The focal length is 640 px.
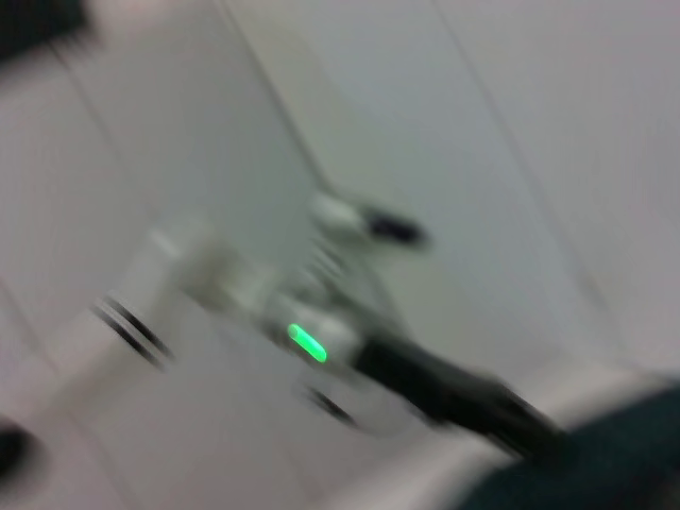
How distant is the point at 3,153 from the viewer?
113.9cm
